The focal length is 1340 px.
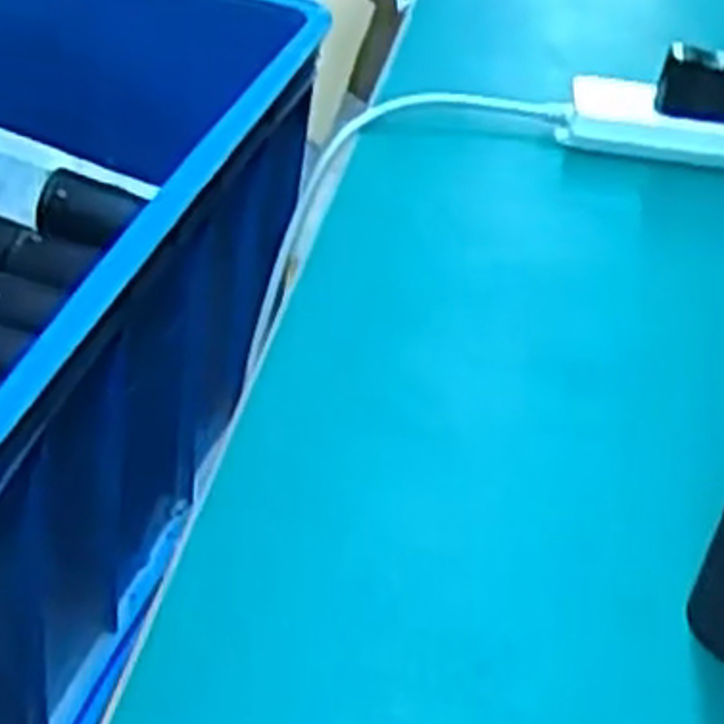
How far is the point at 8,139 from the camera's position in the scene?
3.548ft

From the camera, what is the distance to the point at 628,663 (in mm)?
552

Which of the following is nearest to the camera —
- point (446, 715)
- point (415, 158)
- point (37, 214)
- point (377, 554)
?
point (446, 715)

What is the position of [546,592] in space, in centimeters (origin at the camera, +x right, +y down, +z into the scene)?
(7.8, 9.8, 57.8)

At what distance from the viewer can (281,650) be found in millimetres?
553

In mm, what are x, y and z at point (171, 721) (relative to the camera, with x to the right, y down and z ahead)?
(-75, 141, 523)

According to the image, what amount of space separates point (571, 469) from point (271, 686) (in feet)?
0.61

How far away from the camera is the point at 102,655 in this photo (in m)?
0.91

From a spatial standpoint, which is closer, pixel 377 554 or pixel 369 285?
pixel 377 554

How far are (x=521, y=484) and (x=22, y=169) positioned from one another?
2.015ft

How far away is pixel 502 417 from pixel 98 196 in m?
0.48

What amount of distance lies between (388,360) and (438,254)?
96mm

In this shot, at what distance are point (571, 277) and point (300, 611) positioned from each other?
0.934 ft

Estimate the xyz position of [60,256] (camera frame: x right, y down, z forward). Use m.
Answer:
(-0.230, -0.081, 1.008)

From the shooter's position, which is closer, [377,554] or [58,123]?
[377,554]

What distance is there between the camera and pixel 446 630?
21.98 inches

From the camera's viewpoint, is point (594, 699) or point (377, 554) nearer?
point (594, 699)

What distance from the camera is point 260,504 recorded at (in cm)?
62.6

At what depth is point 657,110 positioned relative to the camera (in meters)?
0.88

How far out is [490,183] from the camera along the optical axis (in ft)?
2.84

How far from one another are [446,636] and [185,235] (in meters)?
0.33

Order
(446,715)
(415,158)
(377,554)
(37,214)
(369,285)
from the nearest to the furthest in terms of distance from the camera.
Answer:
(446,715)
(377,554)
(369,285)
(415,158)
(37,214)

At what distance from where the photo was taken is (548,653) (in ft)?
1.81
